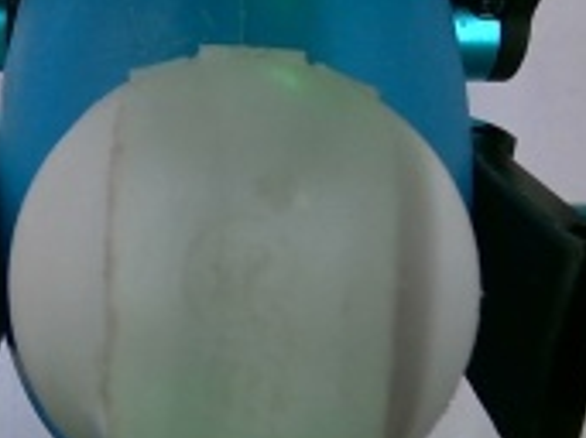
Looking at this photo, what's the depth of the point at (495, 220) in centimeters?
9.1 cm.
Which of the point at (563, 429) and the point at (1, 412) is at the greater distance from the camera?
The point at (1, 412).
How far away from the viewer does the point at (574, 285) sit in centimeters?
7.8 cm.
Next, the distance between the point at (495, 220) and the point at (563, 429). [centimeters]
2.3 cm.
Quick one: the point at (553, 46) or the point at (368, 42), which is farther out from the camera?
The point at (553, 46).
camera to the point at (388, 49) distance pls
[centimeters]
7.8 cm.
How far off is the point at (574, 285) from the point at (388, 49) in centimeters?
2.9 cm.
